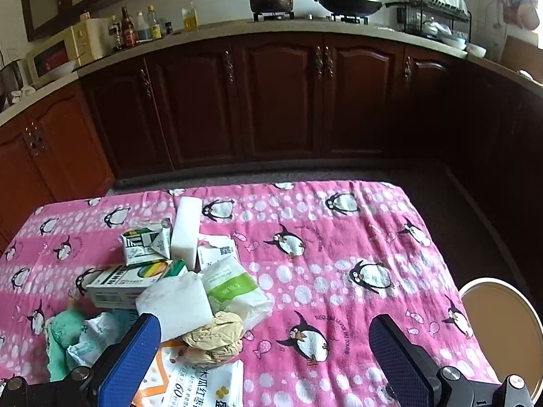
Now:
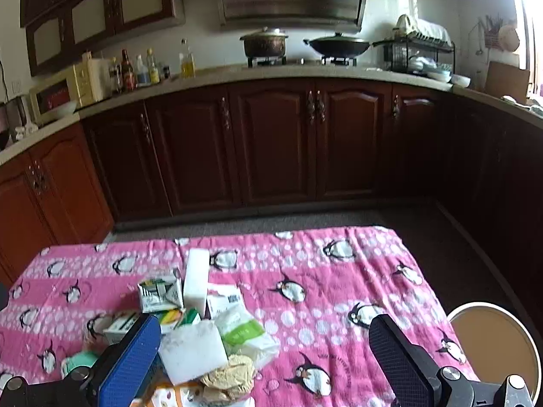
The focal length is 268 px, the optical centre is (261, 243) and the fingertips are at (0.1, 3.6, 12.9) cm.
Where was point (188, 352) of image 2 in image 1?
[169, 307]
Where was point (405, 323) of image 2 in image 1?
[410, 287]
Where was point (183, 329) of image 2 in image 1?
[165, 281]
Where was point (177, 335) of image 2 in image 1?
[158, 288]
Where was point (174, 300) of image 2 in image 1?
[160, 250]
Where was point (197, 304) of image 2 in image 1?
[185, 256]
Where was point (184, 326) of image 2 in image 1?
[166, 279]
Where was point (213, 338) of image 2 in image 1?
[197, 292]
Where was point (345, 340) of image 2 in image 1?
[345, 300]
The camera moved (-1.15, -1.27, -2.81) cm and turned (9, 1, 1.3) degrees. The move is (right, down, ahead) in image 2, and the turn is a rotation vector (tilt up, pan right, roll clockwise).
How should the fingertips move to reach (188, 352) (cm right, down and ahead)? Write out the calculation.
Match in image 1: (169, 307)
Lens distortion: significant, but it mostly cancels in the depth
Corrected for the turn = (169, 307) rotated by (-9, -1, -1.3) degrees = (161, 357)
Shift in x = 161 - 188 = -27 px
Pixels from centre = 161 - 261 = -100 px
Depth = (focal length * move right - pixels from centre * move ahead) / shift = (268 * (-1.15) - (-100) * (-2.81)) / (-27) = (-308.2 - 281) / (-27) = -589.2 / (-27) = 21.8 cm
Right of the camera: about -6.4 cm
Down from the camera: about 9.6 cm
From the fingertips = (right, down, depth) - fingertips = (-6.4, 9.6, 21.8) - (0.1, 3.6, 12.9) = (-6.5, 6.0, 8.9) cm
If I closed now, would that point be between the fingertips? no
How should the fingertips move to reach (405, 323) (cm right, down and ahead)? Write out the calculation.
Match in image 1: (410, 287)
Lens distortion: too large to triangulate
Estimated depth: about 30.5 cm
Right of the camera: about 19.0 cm
Down from the camera: about 10.5 cm
From the fingertips = (right, down, depth) - fingertips = (19.0, 10.5, 30.5) - (0.1, 3.6, 12.9) = (18.9, 6.9, 17.6) cm
If I closed now, would that point be between the fingertips? no
